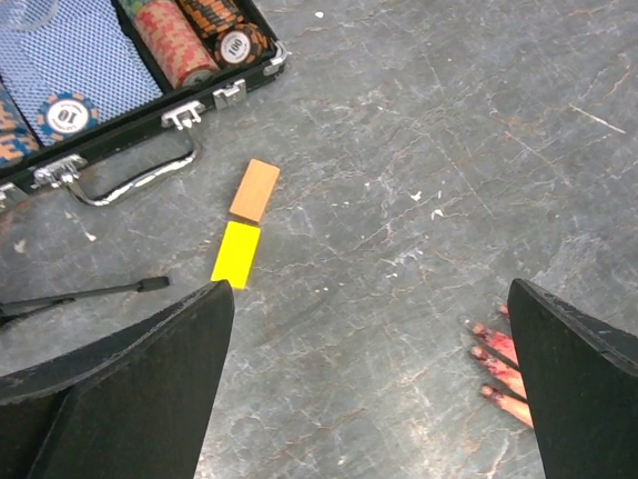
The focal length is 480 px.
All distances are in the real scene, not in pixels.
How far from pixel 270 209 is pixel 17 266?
0.188 meters

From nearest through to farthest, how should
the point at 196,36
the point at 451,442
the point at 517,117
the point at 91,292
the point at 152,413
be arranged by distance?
the point at 152,413 → the point at 91,292 → the point at 451,442 → the point at 196,36 → the point at 517,117

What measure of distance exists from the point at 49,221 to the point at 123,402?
0.345m

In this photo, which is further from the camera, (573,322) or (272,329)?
(272,329)

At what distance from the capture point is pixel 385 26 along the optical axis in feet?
1.543

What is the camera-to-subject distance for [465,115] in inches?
17.94

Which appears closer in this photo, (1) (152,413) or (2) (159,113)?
(1) (152,413)

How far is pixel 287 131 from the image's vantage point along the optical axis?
429mm

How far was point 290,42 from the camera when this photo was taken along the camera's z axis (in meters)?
0.452

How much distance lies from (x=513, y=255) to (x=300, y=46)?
0.279 m

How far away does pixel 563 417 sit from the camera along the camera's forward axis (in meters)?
0.103

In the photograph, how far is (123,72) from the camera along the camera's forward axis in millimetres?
397

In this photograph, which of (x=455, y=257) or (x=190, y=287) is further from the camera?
(x=455, y=257)

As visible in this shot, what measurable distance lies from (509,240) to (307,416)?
0.235 meters

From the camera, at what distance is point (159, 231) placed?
1.295ft

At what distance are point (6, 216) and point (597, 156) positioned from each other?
53.0 centimetres

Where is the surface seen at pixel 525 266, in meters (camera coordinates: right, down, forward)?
(0.190, 0.025, 0.423)

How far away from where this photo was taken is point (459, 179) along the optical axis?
438 millimetres

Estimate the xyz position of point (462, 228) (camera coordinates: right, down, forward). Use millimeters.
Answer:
(131, -10, 425)

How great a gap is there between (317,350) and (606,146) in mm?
364

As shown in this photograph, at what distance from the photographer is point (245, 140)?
16.63 inches

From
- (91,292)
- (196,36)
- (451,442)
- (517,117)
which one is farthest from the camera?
(517,117)

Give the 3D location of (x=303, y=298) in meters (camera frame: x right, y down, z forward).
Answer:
(-0.011, 0.048, 0.394)
